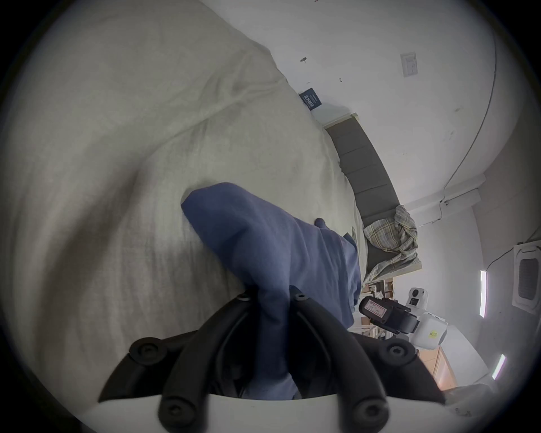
Query: Of the point at (x=194, y=153) and the point at (x=253, y=102), which sits deeper in the scene?
Result: The point at (x=253, y=102).
Query: Depth to the point at (x=369, y=162), please. (Unit: meters)
Result: ~0.86 metres.
Query: farther from camera: the point at (x=374, y=104) or the point at (x=166, y=256)?
Result: The point at (x=374, y=104).
Query: Which is at a greater distance from the camera, the point at (x=234, y=105) or the point at (x=337, y=117)?
Result: The point at (x=337, y=117).
Query: how far away is the point at (x=234, y=105) from the point at (x=194, y=153)
(Unit: meters)
Result: ~0.11 metres.
